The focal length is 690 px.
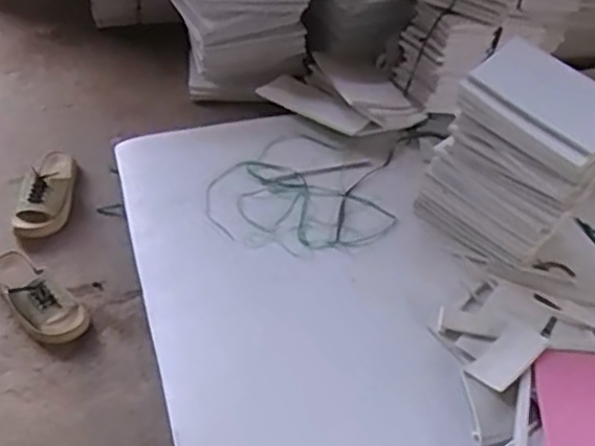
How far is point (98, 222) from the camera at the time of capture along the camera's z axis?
1484 millimetres

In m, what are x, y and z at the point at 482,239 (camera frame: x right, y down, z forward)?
(0.384, 0.034, 1.440)

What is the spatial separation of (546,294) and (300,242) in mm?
508

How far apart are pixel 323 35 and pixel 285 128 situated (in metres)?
0.343

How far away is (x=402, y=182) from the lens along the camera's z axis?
1554 mm

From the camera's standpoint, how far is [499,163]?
132.6 centimetres

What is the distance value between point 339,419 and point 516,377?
0.333 m

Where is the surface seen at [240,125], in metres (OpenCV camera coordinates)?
(-0.128, -0.220, 1.558)

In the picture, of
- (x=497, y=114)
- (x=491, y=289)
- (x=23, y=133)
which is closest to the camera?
(x=497, y=114)

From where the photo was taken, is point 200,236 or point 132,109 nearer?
point 200,236

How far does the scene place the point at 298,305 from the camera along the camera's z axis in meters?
1.359

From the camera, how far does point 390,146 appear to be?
1.621m

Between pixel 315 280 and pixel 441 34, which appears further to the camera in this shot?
pixel 441 34

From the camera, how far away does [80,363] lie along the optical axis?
4.262ft

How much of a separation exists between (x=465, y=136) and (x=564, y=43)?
0.739 meters

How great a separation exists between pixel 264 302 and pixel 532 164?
1.873ft

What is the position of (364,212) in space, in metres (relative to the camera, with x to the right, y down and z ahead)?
(0.144, -0.024, 1.501)

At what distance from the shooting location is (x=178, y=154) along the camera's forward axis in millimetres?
1503

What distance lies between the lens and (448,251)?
4.748 ft

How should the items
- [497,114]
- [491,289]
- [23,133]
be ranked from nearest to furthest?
1. [497,114]
2. [491,289]
3. [23,133]

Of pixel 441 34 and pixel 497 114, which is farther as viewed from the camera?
pixel 441 34

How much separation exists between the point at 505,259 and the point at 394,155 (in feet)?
1.143

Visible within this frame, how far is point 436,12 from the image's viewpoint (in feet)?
5.185
